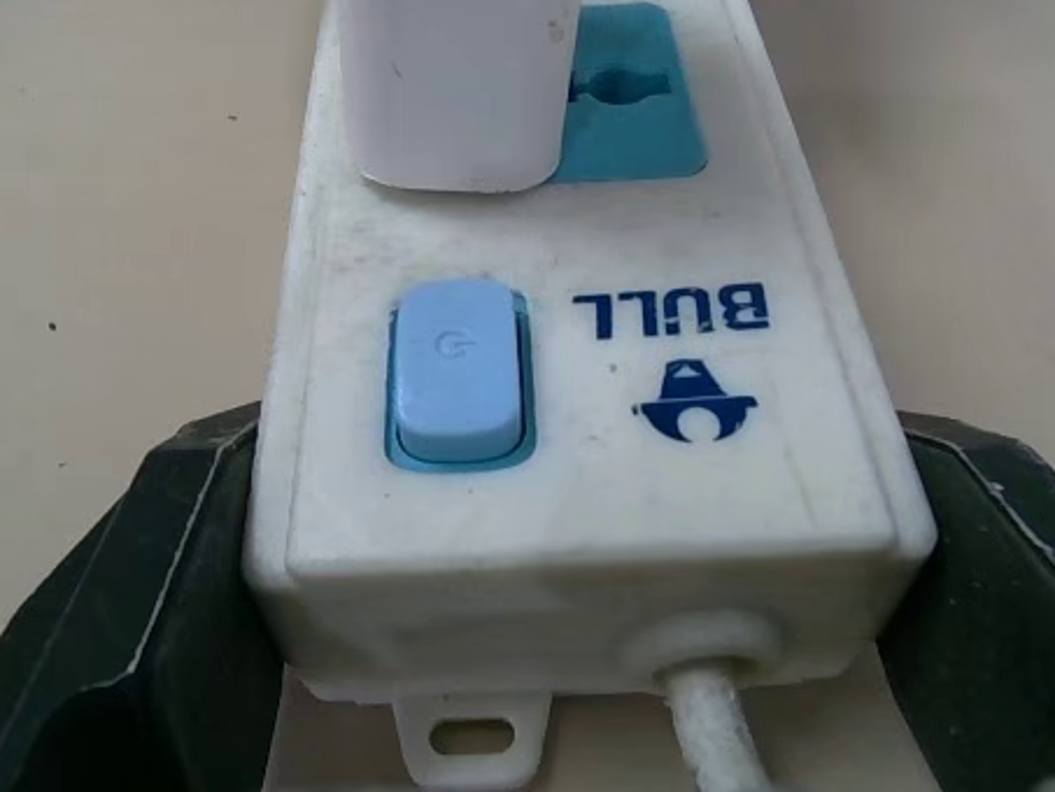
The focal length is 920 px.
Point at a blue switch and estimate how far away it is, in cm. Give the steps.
Pixel: (457, 366)
Endpoints: (392, 371), (520, 371)
Span in the image = 520 - 392 = 128 px
Actual span ≈ 1.1 cm
Depth = focal length · actual span / span in the image = 920 · 1.1 / 128 = 7.9 cm
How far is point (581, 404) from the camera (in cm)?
7.9
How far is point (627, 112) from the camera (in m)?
0.10
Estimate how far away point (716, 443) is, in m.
0.08
